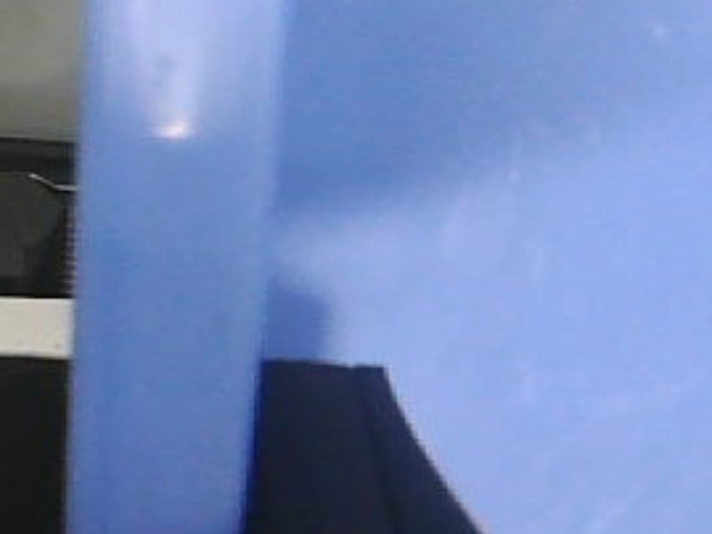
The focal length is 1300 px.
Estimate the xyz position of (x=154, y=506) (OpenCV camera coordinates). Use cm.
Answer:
(-1.3, 1.5, 8.4)

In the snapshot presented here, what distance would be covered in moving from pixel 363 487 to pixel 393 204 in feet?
0.210

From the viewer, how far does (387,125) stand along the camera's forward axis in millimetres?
151

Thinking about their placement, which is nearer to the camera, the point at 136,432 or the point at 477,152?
the point at 136,432

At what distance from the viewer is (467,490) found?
177 mm

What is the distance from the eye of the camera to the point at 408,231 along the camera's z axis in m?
0.157

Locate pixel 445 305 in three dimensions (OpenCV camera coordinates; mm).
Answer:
(11, 5, 163)

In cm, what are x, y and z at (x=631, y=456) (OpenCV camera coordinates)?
(3.5, 2.4, 18.1)

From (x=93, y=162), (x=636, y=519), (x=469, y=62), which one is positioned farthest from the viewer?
(x=636, y=519)

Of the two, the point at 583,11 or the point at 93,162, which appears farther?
the point at 583,11

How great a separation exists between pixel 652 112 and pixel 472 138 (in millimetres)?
21

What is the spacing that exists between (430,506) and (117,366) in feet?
0.085

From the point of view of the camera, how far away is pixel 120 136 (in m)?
0.079

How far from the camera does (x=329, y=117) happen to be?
15.0 centimetres

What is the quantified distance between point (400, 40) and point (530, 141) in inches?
0.81

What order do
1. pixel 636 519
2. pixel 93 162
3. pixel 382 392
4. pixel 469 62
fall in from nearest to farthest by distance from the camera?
pixel 93 162
pixel 382 392
pixel 469 62
pixel 636 519

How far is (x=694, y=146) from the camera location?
0.531 feet

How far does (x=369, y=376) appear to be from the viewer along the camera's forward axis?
11.1 centimetres

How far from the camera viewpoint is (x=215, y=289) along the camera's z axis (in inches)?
3.31

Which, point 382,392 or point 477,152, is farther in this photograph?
point 477,152

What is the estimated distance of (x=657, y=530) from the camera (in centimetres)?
18.6
